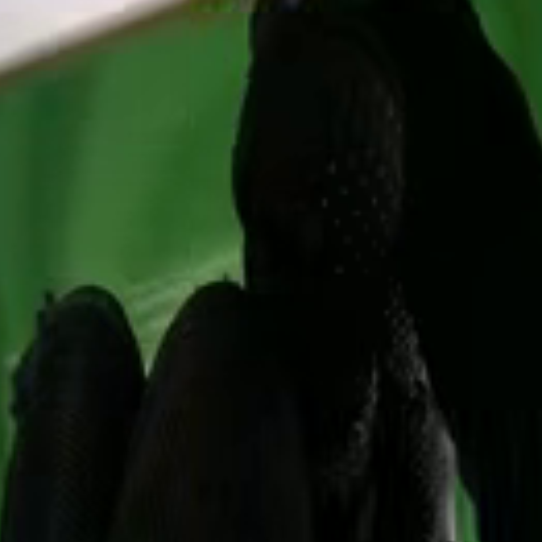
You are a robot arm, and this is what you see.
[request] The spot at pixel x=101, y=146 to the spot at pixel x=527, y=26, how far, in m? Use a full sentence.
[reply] Between the spot at pixel x=101, y=146 and the spot at pixel x=527, y=26, the distance is 1.159m.
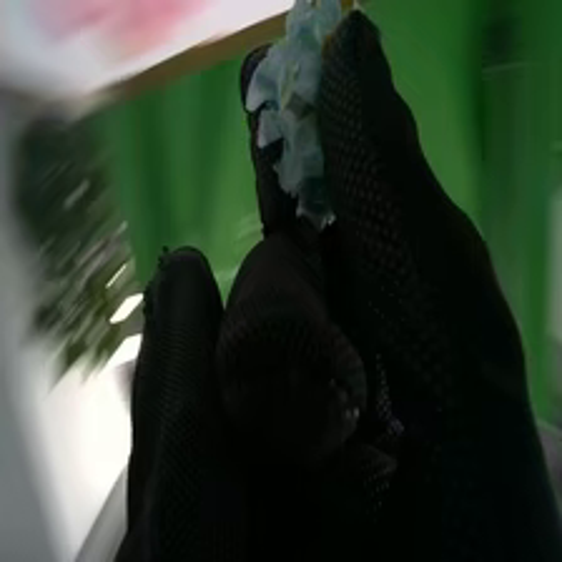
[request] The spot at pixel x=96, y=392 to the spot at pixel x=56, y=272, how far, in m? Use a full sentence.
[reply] Between the spot at pixel x=96, y=392 and the spot at pixel x=56, y=272, the distance is 0.841m.
